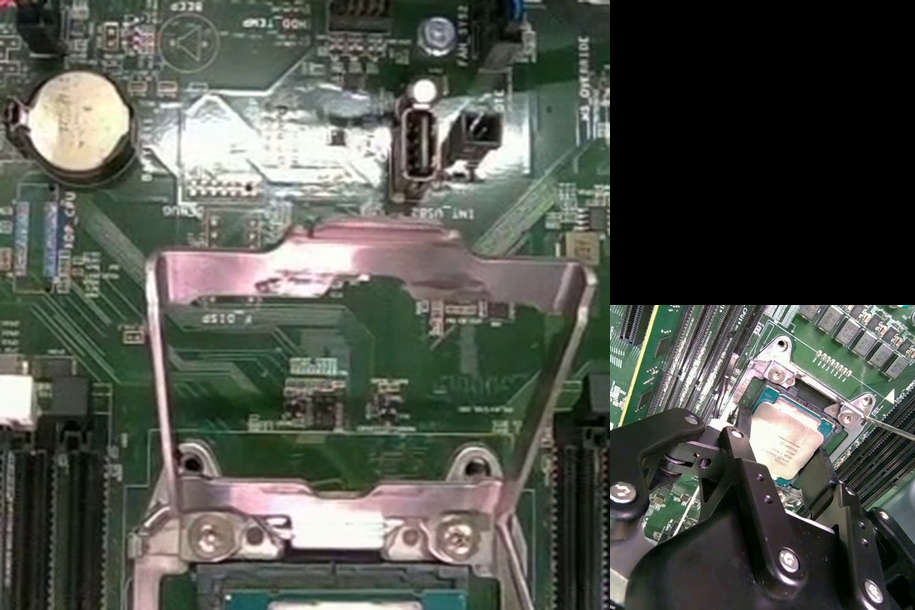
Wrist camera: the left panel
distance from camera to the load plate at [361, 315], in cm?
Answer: 16.5
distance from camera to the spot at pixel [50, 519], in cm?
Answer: 15.3
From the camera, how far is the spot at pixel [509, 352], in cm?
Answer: 16.6
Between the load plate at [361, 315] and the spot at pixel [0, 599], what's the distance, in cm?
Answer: 8.8
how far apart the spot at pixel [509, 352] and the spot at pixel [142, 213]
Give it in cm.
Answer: 7.8
